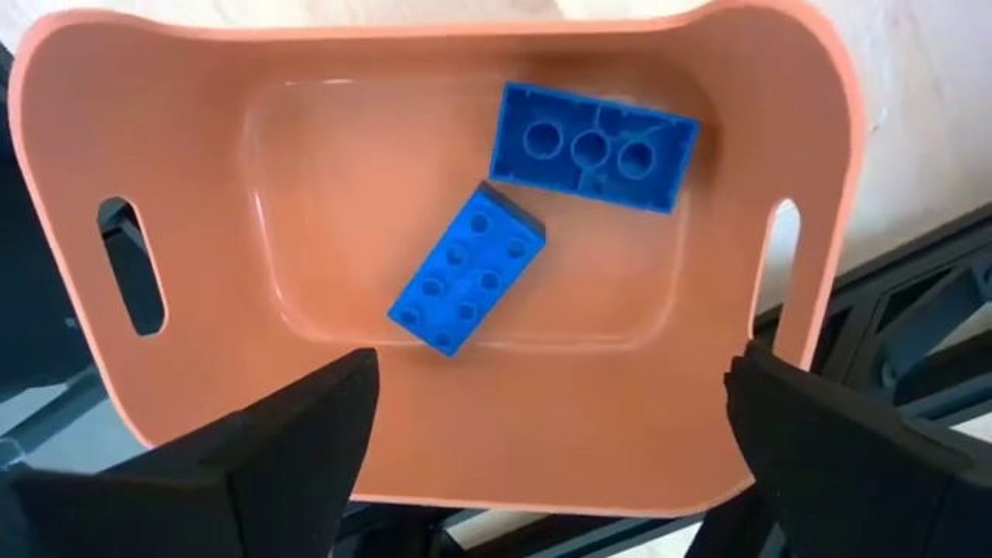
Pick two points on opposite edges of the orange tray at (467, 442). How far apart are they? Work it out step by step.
True span ≈ 20.2 cm
Edges: (61, 267), (838, 255)
Apparent span = √((838 - 61)² + (267 - 255)²) = 777 px
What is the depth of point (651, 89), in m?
0.172
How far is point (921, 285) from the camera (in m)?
0.177
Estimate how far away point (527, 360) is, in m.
0.212
